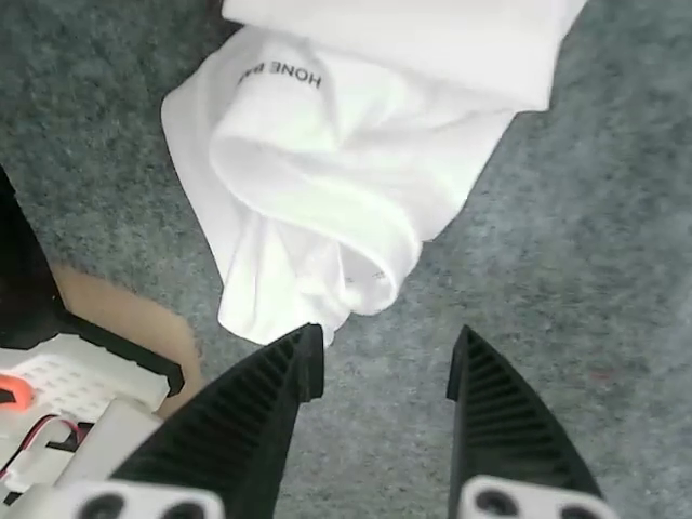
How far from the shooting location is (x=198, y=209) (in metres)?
0.19

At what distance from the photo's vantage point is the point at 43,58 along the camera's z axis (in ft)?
0.54

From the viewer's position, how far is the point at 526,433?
90 millimetres

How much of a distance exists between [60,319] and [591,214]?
9.36 inches

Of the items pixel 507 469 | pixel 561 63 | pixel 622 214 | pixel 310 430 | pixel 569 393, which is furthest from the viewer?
pixel 310 430

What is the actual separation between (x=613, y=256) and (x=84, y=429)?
257 mm

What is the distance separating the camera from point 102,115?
0.17m

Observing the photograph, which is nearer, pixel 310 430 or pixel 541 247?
pixel 541 247

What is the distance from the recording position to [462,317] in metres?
0.21

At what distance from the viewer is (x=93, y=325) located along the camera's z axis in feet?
0.78

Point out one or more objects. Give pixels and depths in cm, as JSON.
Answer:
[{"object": "brown board", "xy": [120, 315], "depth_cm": 23.0}]

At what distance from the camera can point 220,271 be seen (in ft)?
0.68

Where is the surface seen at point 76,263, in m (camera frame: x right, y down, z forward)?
(-0.120, 0.001, 0.210)

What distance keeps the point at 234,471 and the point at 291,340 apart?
43mm

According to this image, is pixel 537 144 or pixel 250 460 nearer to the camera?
pixel 250 460

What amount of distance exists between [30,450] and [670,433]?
0.30 metres

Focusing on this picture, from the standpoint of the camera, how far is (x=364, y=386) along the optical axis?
0.770ft

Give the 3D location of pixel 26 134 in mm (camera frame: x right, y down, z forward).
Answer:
(-122, -46, 180)
